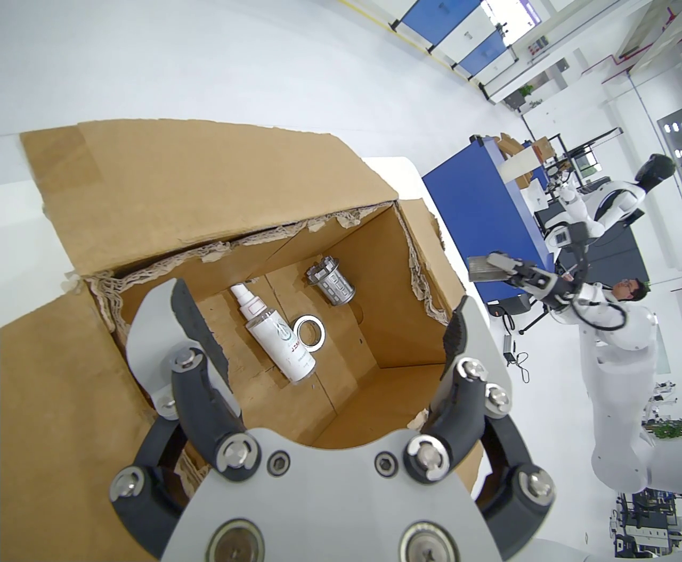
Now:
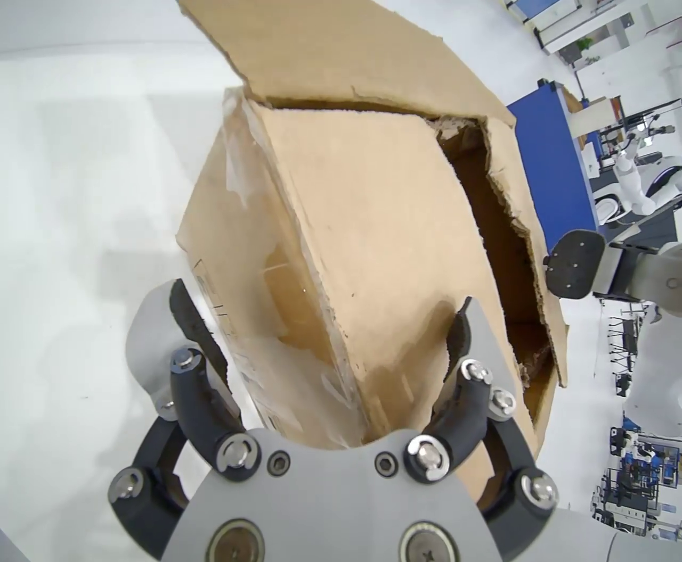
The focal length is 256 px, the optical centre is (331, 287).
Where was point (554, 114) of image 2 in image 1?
[485, 165]
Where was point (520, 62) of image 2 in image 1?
[468, 114]
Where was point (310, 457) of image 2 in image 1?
on the gripper
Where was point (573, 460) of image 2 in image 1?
[582, 486]
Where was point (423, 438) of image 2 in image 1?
on the gripper
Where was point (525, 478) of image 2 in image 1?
on the gripper
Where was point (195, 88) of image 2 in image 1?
hidden
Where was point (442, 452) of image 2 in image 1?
on the gripper
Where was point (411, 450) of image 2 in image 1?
on the gripper
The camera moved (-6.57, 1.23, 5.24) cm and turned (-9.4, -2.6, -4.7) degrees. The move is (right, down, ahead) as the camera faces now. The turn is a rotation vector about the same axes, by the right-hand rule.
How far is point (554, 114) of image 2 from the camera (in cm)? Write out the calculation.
Same point in image 1: (485, 165)
Lens distortion: too large to triangulate
Depth by eye ~ 75.4 cm
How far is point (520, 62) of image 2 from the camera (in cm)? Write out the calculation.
Same point in image 1: (468, 114)
Lens distortion: too large to triangulate
Depth by eye ~ 348.8 cm
